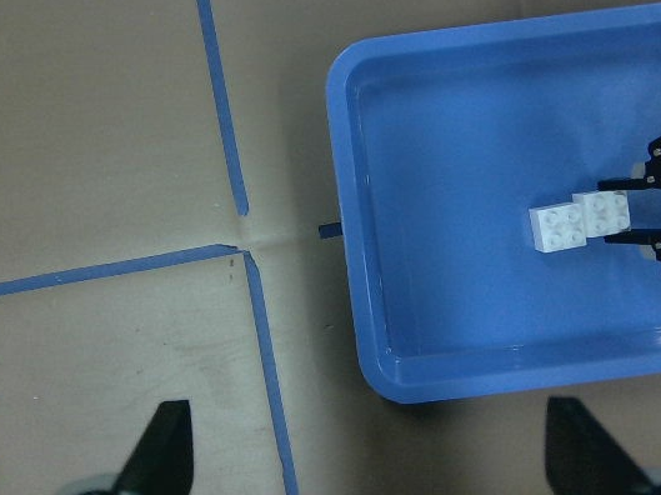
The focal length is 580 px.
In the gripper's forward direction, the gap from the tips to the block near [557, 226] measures 269mm.
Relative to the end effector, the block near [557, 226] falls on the right.
